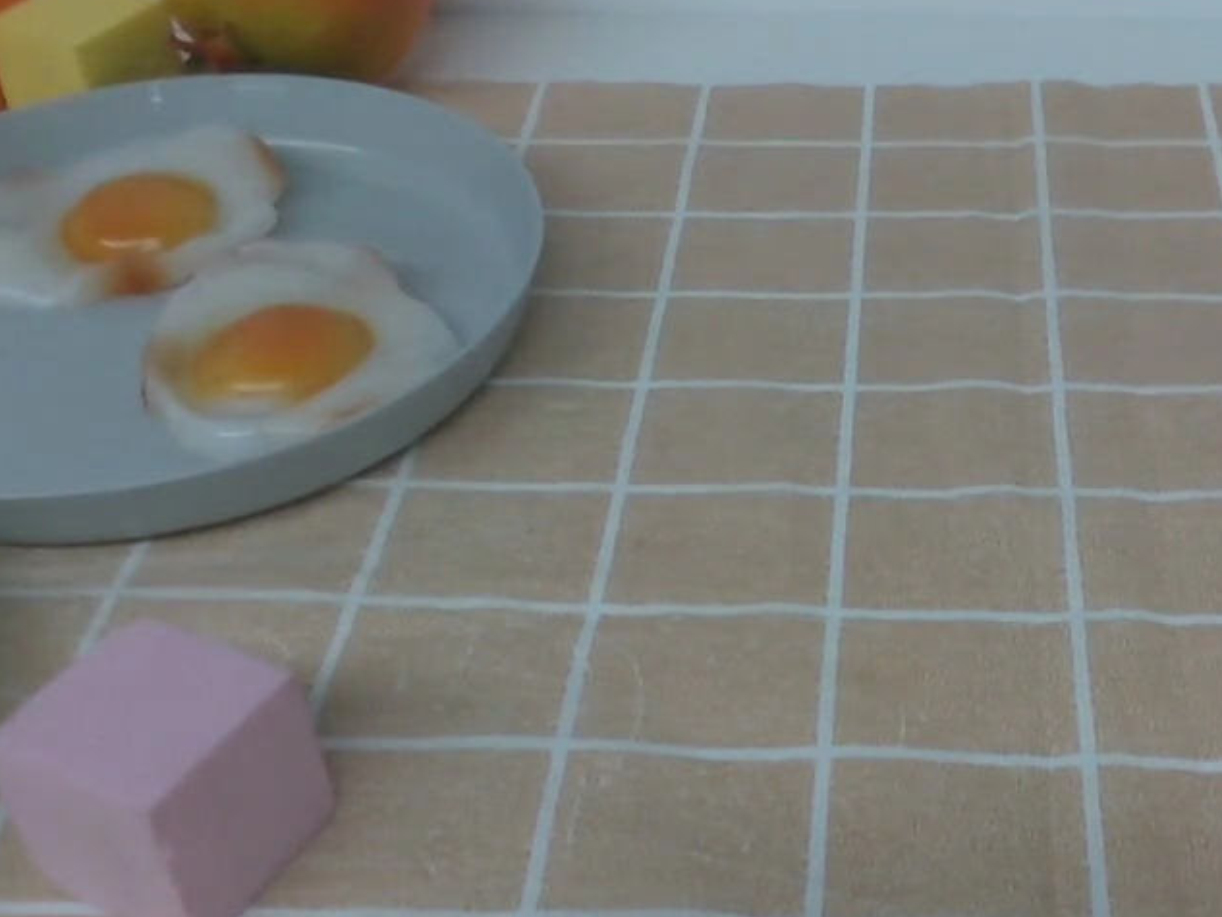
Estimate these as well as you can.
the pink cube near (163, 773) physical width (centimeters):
5
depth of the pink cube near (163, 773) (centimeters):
27
